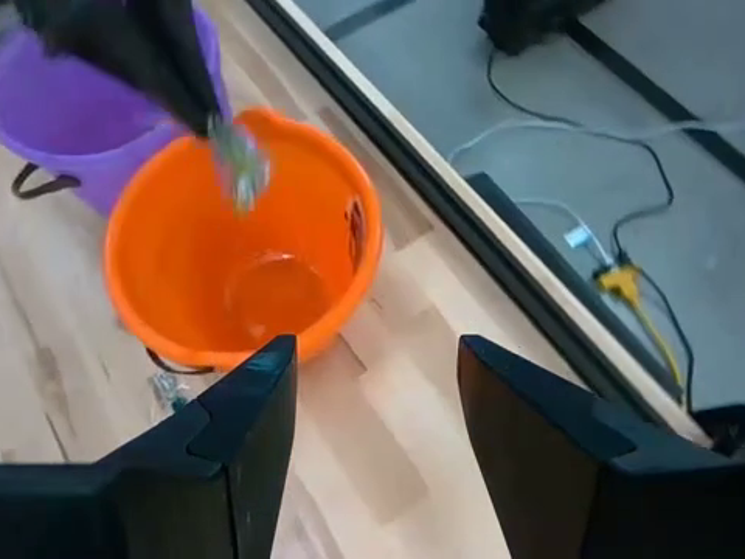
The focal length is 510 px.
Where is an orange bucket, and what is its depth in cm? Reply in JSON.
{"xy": [244, 233], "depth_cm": 39.9}
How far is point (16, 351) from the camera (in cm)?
42.4
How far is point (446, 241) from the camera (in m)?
0.432
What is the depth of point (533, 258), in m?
0.415
